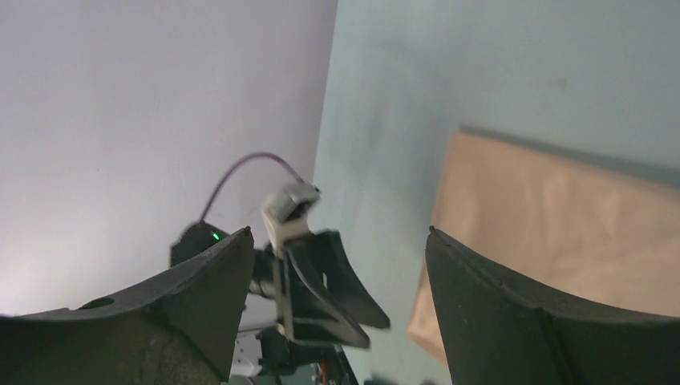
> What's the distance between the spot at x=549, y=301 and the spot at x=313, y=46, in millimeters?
Approximately 772 millimeters
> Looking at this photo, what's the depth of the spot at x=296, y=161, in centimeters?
Approximately 86.4 centimeters
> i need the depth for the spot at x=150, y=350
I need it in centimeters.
Approximately 6.6 centimeters
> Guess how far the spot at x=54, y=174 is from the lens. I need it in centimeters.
Approximately 68.5 centimeters
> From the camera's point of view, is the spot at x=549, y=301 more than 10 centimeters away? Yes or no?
No
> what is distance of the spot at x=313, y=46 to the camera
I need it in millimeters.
Approximately 755 millimeters
